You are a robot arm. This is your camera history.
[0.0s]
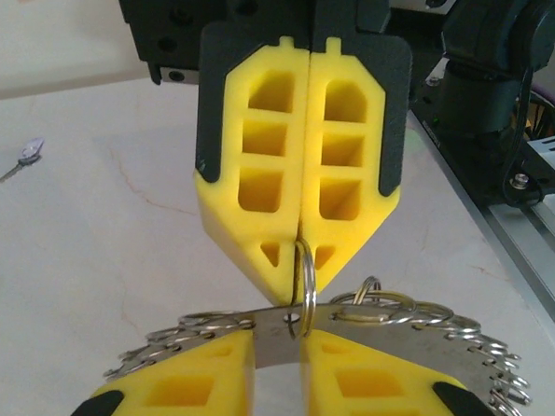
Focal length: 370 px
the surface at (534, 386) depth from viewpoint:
0.196 m
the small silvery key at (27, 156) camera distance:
0.425 m
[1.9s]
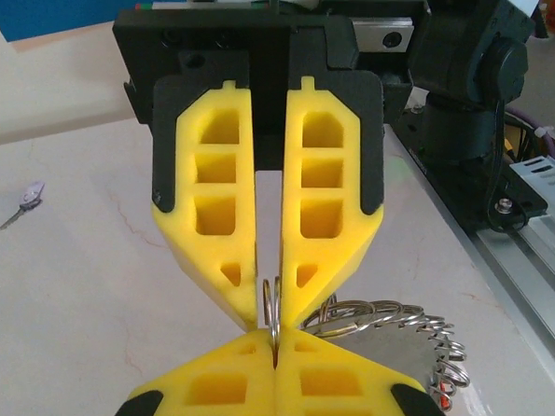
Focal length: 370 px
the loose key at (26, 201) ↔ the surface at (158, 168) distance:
0.436 m
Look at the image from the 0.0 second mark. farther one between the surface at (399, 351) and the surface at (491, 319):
the surface at (491, 319)
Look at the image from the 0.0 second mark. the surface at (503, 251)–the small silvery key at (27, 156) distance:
0.494 m
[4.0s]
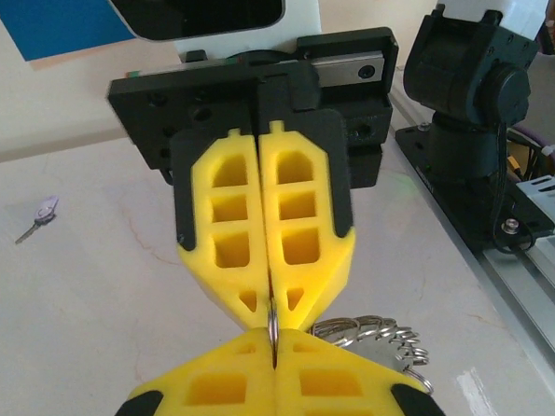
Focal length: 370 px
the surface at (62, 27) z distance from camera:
0.545 m
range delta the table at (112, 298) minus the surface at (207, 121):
0.205 m
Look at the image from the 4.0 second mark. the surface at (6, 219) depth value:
0.459 m
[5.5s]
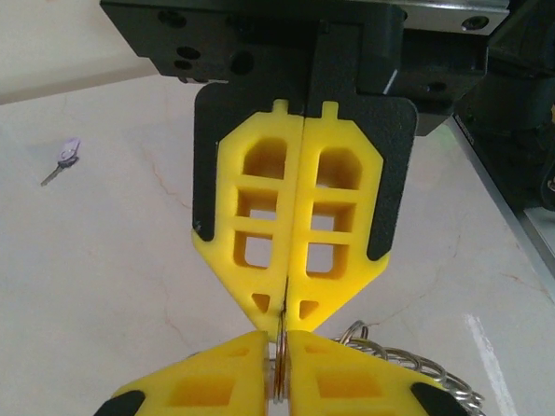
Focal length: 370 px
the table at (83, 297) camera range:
0.302 m
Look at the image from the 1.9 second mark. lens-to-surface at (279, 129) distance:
0.141 m
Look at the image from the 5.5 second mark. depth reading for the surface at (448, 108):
0.125 m
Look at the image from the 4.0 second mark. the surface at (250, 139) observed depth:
0.115 m
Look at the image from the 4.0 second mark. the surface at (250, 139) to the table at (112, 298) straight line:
0.276 m
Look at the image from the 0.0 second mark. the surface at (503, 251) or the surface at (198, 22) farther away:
the surface at (503, 251)
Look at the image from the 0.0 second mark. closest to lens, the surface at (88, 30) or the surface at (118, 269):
the surface at (118, 269)
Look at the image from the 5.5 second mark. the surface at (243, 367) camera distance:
0.070 m
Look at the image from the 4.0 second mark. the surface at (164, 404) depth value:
0.059 m
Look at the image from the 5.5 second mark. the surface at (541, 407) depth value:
0.201 m
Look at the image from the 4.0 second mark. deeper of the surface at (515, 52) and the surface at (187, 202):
the surface at (515, 52)
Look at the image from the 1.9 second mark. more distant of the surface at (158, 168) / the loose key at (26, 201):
the loose key at (26, 201)
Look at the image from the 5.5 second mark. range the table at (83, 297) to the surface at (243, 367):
0.283 m
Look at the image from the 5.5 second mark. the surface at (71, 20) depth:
0.562 m
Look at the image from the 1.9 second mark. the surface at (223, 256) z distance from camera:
0.092 m
